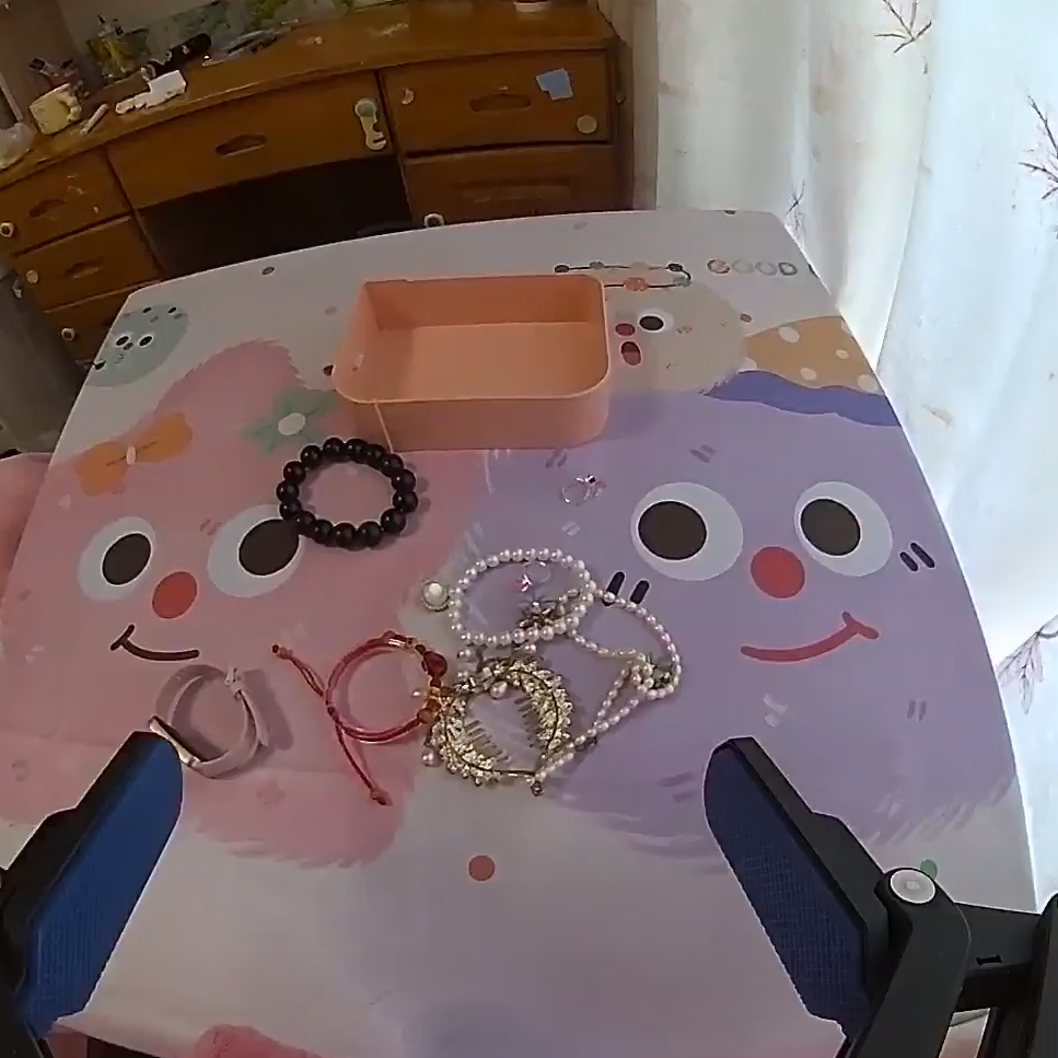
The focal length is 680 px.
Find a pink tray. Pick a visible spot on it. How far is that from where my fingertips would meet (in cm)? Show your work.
Where the fingertips would meet: pixel (439, 751), depth ≈ 12.9 cm
Pink tray: pixel (457, 362), depth ≈ 53.1 cm
Ahead = object depth − fingertip depth = 53.1 − 12.9 = 40.2 cm
Right of the fingertips ≈ 1.9 cm
Down from the fingertips ≈ -20.0 cm
Straight-line distance = √(ahead² + right² + down²) = √(40.2² + 1.9² + (-20.0)²) = 44.9 cm
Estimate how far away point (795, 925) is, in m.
0.076
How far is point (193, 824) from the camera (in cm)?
37.6
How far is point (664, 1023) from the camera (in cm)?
28.6
